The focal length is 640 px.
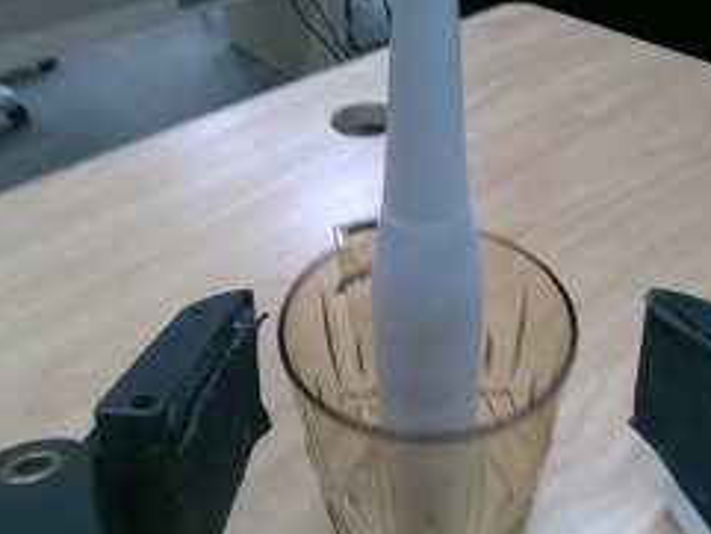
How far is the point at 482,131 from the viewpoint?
0.43m

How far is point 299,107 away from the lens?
1.556ft

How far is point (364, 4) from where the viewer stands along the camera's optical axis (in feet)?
5.53

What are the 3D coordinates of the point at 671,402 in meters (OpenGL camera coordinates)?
(0.045, -0.019, -0.089)

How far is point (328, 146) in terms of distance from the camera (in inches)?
16.89

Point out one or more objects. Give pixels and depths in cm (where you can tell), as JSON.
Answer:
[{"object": "white handle", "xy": [429, 222], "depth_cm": 12.8}, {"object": "glass", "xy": [429, 461]}]

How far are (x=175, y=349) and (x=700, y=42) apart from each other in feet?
3.68

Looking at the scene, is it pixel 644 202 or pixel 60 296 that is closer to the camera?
pixel 60 296

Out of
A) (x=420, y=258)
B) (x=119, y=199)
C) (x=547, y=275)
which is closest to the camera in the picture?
(x=420, y=258)

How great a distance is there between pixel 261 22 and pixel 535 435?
1.83m

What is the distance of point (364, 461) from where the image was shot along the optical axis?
0.15 metres

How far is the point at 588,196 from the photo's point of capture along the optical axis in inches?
14.49

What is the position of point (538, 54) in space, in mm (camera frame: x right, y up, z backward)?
(149, 172, -519)

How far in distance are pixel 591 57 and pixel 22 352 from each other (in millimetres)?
449

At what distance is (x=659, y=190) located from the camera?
1.208ft

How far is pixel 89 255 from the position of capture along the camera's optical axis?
359 millimetres

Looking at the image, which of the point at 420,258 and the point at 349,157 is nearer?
the point at 420,258

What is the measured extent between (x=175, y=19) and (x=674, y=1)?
0.95 m
